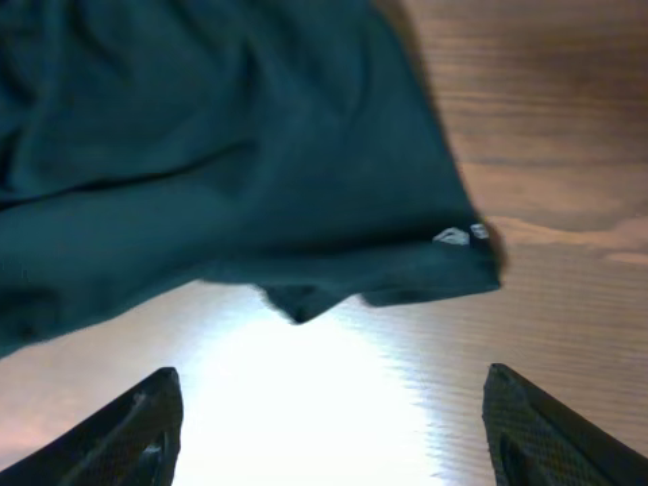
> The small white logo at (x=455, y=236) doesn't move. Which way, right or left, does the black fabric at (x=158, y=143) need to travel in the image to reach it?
Right.
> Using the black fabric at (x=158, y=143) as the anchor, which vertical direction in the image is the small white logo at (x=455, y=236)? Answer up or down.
Down.
